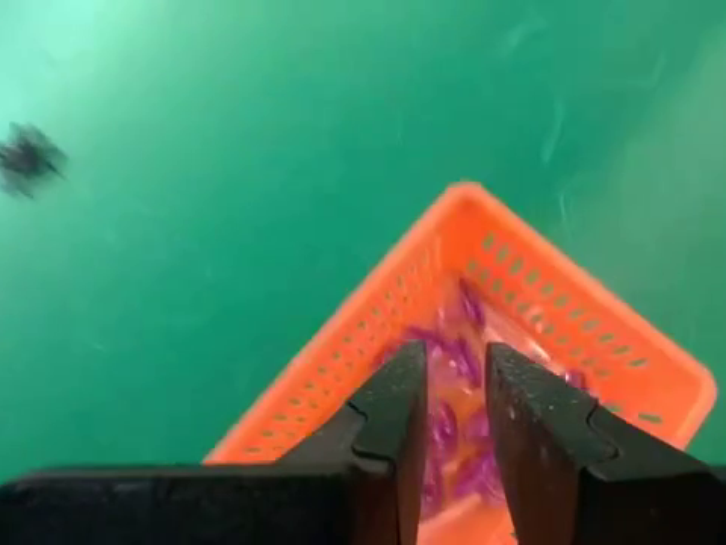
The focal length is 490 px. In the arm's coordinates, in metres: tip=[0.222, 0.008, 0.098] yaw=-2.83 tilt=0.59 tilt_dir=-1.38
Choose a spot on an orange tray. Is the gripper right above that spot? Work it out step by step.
Orange tray: pixel (471, 241)
Where the gripper would land: (419, 377)
Offset right in the picture ~ 0.017 m
Offset up in the picture ~ 0.050 m
Picture right, in the arm's axes = (cos(yaw), sin(yaw)) = (cos(-2.83), sin(-2.83)) = (-0.952, -0.307)
Picture up, in the arm's axes = (-sin(yaw), cos(yaw)) = (0.307, -0.952)
Move = offset right * picture right + offset up * picture up = 0.017 * (-0.952, -0.307) + 0.050 * (0.307, -0.952) = (-0.001, -0.053) m
Goal = tip + move = (0.222, 0.008) + (-0.001, -0.053) = (0.221, -0.045) m
Distance to move = sqrt((-0.001)**2 + (-0.053)**2) = 0.053 m
Lined up (within 0.02 m)? 0.053 >= 0.02, so no
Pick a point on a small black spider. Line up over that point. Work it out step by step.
Small black spider: pixel (26, 158)
Where the gripper would land: (419, 377)
Offset right in the picture ~ -0.185 m
Offset up in the picture ~ 0.102 m
Picture right, in the arm's axes = (cos(yaw), sin(yaw)) = (cos(-2.83), sin(-2.83)) = (-0.952, -0.307)
Picture up, in the arm's axes = (-sin(yaw), cos(yaw)) = (0.307, -0.952)
Move = offset right * picture right + offset up * picture up = -0.185 * (-0.952, -0.307) + 0.102 * (0.307, -0.952) = (0.207, -0.040) m
Goal = tip + move = (0.222, 0.008) + (0.207, -0.040) = (0.429, -0.032) m
Distance to move = sqrt(0.207**2 + (-0.040)**2) = 0.211 m
Already lined up (within 0.02 m)? 0.211 >= 0.02, so no
